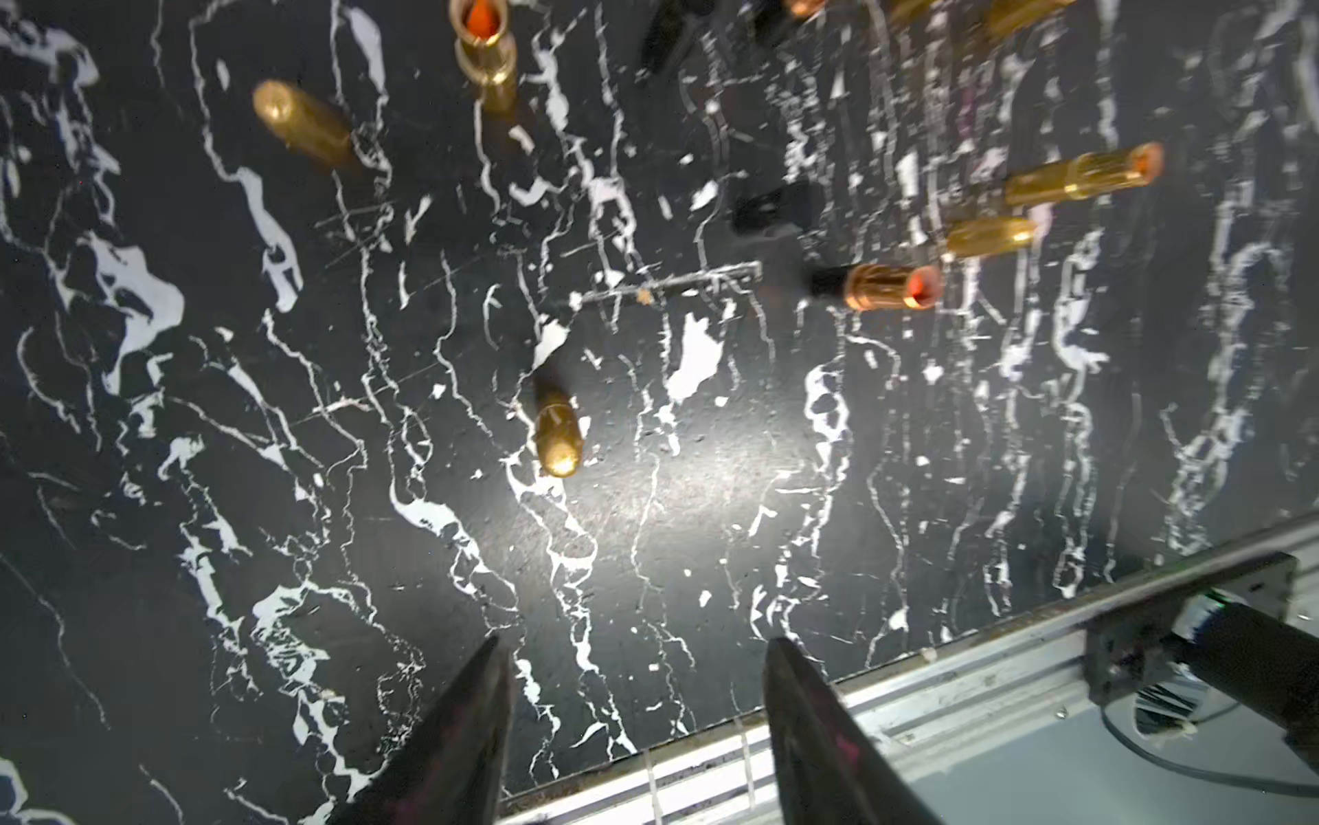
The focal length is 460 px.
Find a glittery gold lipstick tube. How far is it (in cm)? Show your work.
Location: (483, 47)
Endpoints: (457, 59), (516, 50)
Size in the image = sqrt((516 - 457)**2 + (59 - 50)**2) = 60 px
Physical size ~ 1.9 cm
Distance from the camera = focal length * physical size / size in the image = 460 * 1.9 / 60 = 14.6 cm
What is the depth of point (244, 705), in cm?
22.5
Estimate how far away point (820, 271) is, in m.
0.24
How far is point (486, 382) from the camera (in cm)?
21.7
